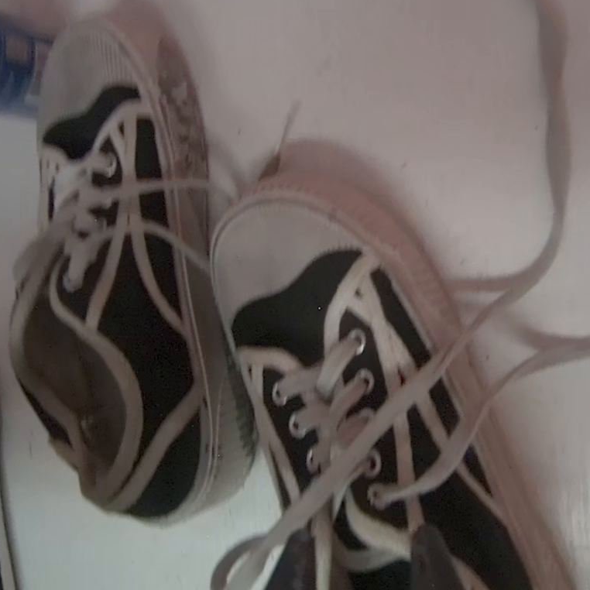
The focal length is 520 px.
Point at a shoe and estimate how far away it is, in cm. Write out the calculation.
Pixel: (125, 372)
Edges: (71, 26), (153, 521)
Size in the image = sqrt((153 - 71)**2 + (521 - 26)**2) = 502 px
Real size ~ 23.7 cm
Distance from the camera = focal length * real size / size in the image = 520 * 23.7 / 502 = 24.5 cm
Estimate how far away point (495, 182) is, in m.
0.23
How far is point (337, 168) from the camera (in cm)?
26.0
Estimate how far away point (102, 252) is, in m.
0.24
